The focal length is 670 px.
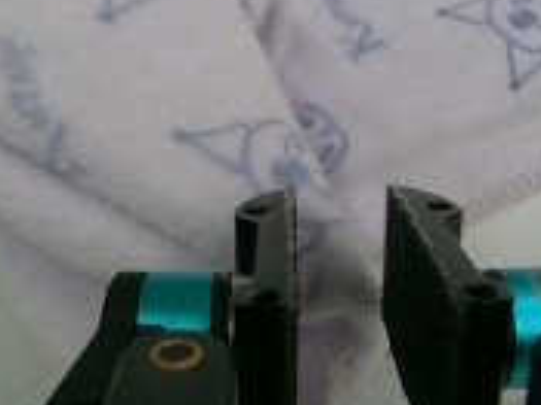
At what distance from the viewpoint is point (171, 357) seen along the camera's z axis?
7.0cm

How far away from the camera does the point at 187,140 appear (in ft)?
0.434

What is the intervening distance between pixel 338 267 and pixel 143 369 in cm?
6.0

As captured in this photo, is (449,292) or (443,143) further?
(443,143)

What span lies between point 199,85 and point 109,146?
0.023 meters

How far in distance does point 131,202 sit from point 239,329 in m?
0.060

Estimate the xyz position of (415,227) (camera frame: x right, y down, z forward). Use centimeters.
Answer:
(2.0, 0.3, 9.2)

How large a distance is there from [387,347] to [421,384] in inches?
1.13

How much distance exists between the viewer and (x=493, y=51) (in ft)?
0.518

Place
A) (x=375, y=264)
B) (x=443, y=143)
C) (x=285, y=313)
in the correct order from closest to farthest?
(x=285, y=313)
(x=375, y=264)
(x=443, y=143)

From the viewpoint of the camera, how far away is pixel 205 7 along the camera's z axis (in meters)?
0.145

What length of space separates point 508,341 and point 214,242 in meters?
0.063

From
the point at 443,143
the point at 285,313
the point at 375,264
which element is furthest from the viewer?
the point at 443,143

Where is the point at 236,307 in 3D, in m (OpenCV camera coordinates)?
(-0.004, 0.012, 0.075)

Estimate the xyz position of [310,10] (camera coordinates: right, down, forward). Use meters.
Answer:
(0.010, -0.047, 0.168)

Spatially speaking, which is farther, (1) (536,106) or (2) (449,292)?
(1) (536,106)

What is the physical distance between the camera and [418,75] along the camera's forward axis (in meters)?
0.157

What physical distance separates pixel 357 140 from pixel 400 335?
0.064 meters

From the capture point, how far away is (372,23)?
0.540 ft

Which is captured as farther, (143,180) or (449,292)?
(143,180)

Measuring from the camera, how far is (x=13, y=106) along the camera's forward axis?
0.129 meters

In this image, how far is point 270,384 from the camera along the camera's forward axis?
0.076m

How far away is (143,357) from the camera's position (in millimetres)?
68
